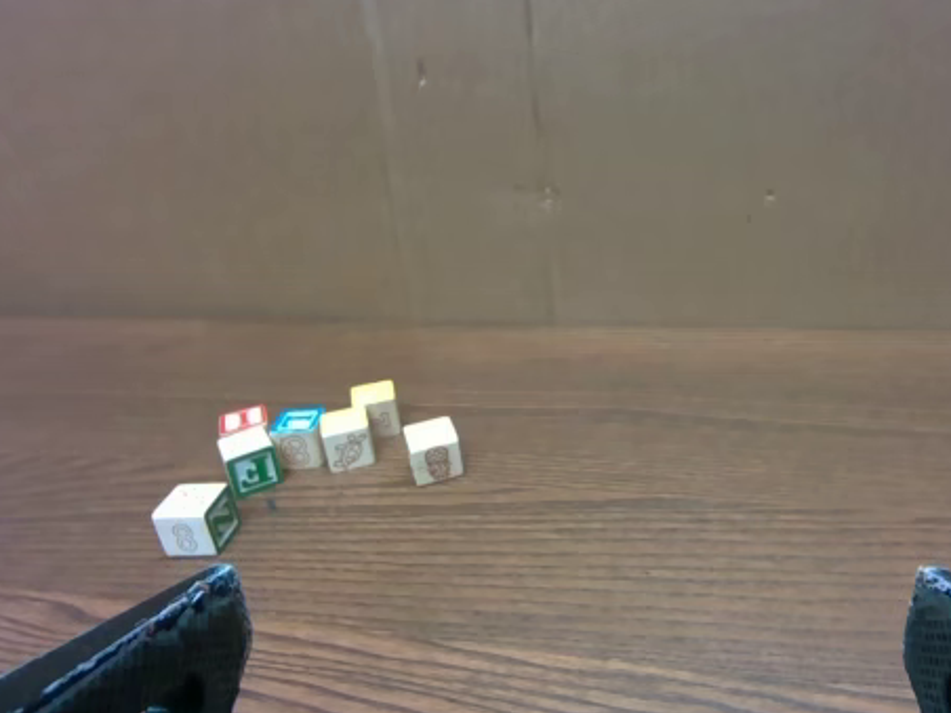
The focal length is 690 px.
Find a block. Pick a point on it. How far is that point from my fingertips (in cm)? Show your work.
Where the fingertips would meet: pixel (571, 605), depth ≈ 9.5 cm
Block: pixel (196, 522), depth ≈ 37.9 cm
Forward = object depth - fingertip depth = 37.9 - 9.5 = 28.4 cm
Right of the fingertips ≈ -21.0 cm
Down from the fingertips ≈ 5.9 cm
Distance = √(forward² + right² + down²) = √(28.4² + (-21.0)² + 5.9²) = 35.8 cm
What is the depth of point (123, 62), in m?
0.64
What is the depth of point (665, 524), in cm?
38.9
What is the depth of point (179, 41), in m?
0.62
